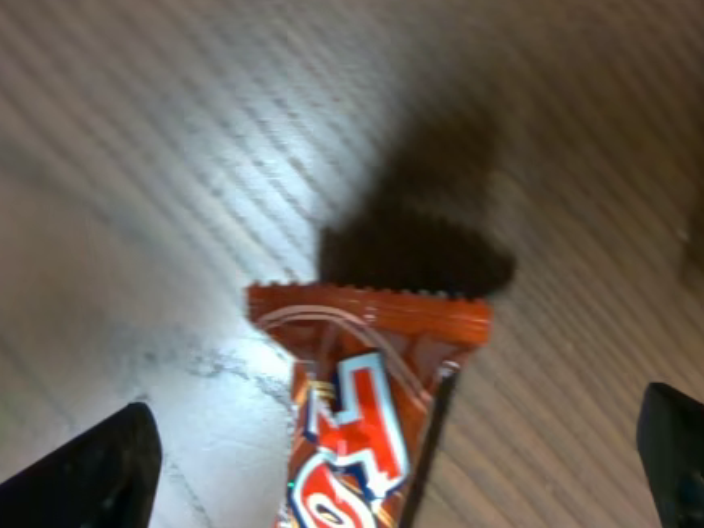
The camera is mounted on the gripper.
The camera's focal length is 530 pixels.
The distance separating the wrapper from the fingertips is 2.0 cm.
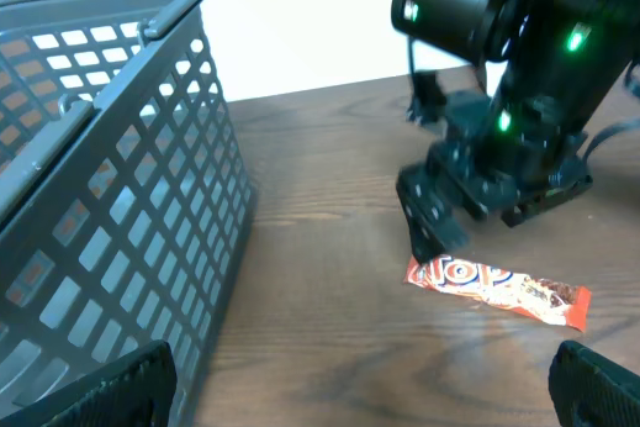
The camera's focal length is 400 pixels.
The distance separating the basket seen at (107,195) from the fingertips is 21.3 cm.
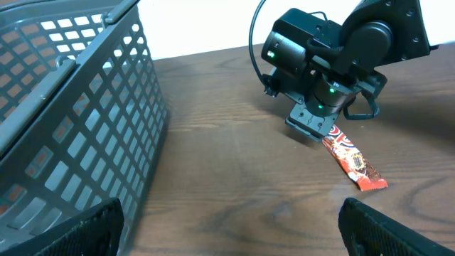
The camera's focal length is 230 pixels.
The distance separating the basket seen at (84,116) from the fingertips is 21.5 cm.
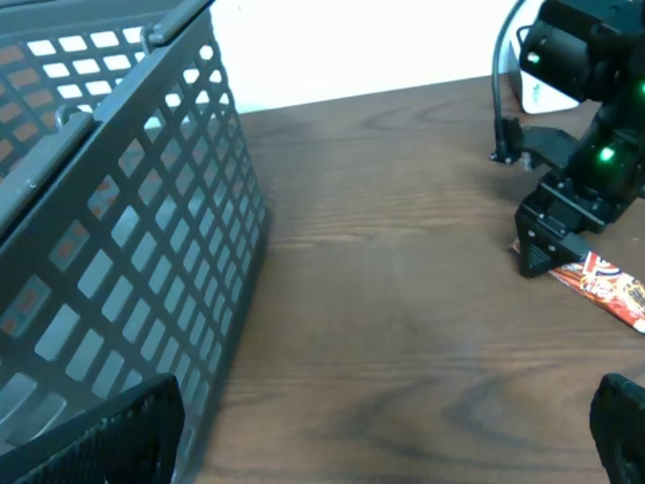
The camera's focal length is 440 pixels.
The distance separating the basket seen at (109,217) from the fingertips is 21.3 cm.
